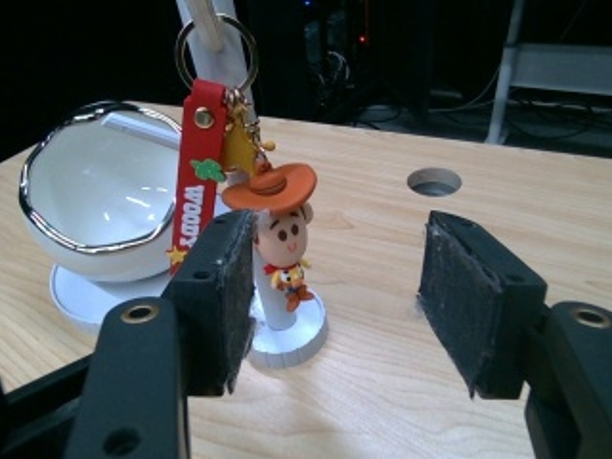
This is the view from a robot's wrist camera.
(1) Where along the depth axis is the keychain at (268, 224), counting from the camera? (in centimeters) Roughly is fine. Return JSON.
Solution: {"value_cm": 18}
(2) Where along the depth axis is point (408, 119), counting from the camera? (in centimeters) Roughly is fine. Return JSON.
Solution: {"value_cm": 184}
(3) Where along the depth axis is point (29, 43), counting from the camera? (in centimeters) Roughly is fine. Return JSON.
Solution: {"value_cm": 95}
